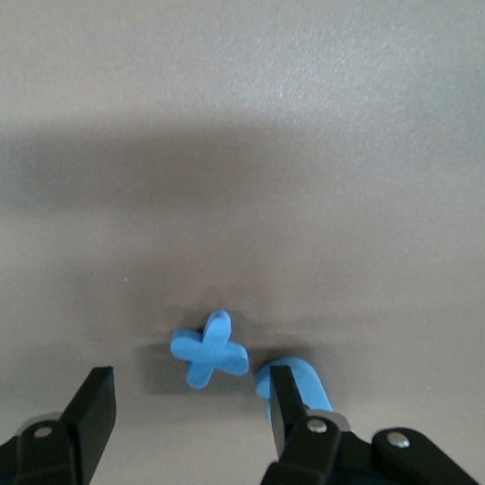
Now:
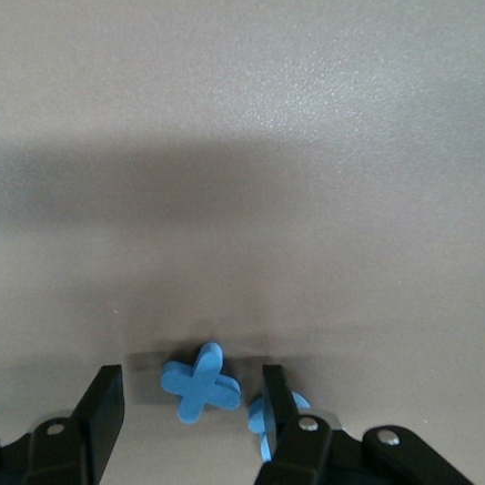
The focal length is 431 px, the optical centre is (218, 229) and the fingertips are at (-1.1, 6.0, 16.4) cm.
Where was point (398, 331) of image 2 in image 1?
[403, 316]
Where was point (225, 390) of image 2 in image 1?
[234, 355]
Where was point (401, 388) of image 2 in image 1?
[405, 372]
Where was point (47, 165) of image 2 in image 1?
[48, 151]
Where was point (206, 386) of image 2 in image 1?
[215, 351]
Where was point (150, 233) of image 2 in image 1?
[154, 215]
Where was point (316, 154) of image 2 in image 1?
[320, 139]
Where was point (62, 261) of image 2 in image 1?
[66, 243]
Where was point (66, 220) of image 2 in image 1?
[67, 204]
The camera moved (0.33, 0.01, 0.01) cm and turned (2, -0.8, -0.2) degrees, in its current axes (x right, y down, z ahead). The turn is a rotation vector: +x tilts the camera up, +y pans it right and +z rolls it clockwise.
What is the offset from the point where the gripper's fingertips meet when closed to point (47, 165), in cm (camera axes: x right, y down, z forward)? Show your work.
Match in image 1: (48, 151)
Lens distortion: small
Without the rotation = (48, 151) rotated by (-2, 0.8, 0.2) degrees = (56, 166)
Shift in x = 56 - 47 = 9 px, too small to triangulate
Estimated depth: about 14.8 cm
Right of the camera = (x - centre x) * depth / focal length = (47 - 218) * 14.8 / 431 = -5.9 cm
Down from the camera = (y - centre y) * depth / focal length = (165 - 229) * 14.8 / 431 = -2.2 cm
Offset = (right, down, depth) - fingertips = (-5.9, -2.2, 14.8) - (-1.1, 6.0, 16.4) = (-4.8, -8.2, -1.6) cm
Would closing now pinch that exact spot? no
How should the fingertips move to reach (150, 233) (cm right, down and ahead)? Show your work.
Match in image 1: (154, 215)
Lens distortion: small
Without the rotation = (154, 215) rotated by (-2, 0.8, 0.2) degrees = (160, 230)
Shift in x = 160 - 150 = 10 px
Pixels from centre = 160 - 218 = -58 px
Depth = (focal length * move right - pixels from centre * move ahead) / shift = (431 * 0.33 - (-58) * 0.01) / 10 = (142.23 - (-0.58)) / 10 = 142.81 / 10 = 14.3 cm
Right of the camera = (x - centre x) * depth / focal length = (150 - 218) * 14.3 / 431 = -2.3 cm
Down from the camera = (y - centre y) * depth / focal length = (233 - 229) * 14.3 / 431 = 0.1 cm
Offset = (right, down, depth) - fingertips = (-2.3, 0.1, 14.3) - (-1.1, 6.0, 16.4) = (-1.2, -5.9, -2.1) cm
Would closing now pinch that exact spot? no
